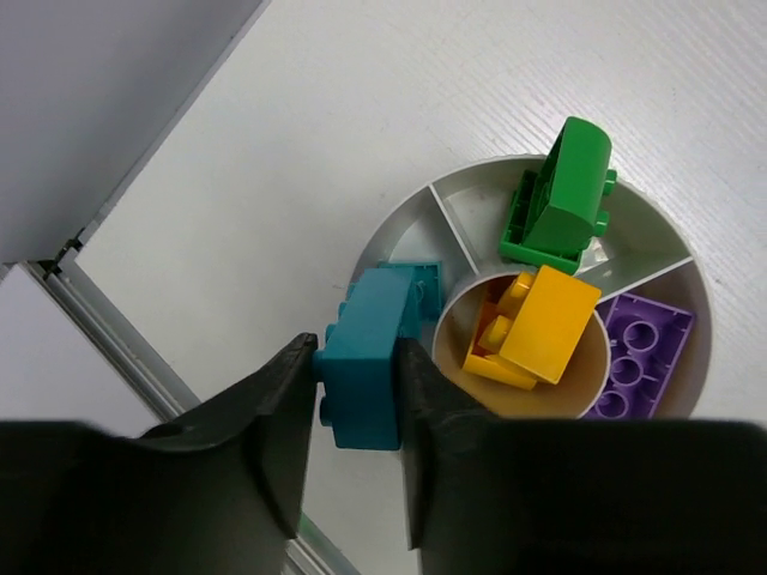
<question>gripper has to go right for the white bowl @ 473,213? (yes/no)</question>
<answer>yes</answer>
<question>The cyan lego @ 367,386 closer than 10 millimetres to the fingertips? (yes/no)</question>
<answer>no</answer>
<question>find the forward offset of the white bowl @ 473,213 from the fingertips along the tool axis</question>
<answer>12 centimetres</answer>
